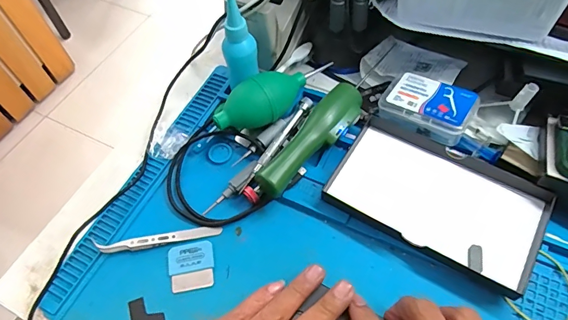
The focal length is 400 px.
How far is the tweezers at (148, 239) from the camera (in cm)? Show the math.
Edges: (95, 246), (221, 233)
Actual size across the line of sight ≈ 11.5 cm
Size in pixels = √((221 − 95)² + (246 − 233)²) = 127 px
Depth = focal length × actual size ÷ size in pixels = 400 × 11.5 ÷ 127 = 36.2 cm
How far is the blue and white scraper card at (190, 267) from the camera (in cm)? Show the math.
Edges: (191, 243), (191, 290)
Actual size across the line of sight ≈ 4.2 cm
Size in pixels = 290 − 243 = 47 px
Depth = focal length × actual size ÷ size in pixels = 400 × 4.2 ÷ 47 = 35.7 cm
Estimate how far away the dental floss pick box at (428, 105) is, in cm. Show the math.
Edges: (387, 88), (468, 124)
Actual size across the line of sight ≈ 8.7 cm
Size in pixels = √((468 − 387)² + (124 − 88)²) = 89 px
Depth = focal length × actual size ÷ size in pixels = 400 × 8.7 ÷ 89 = 39.1 cm
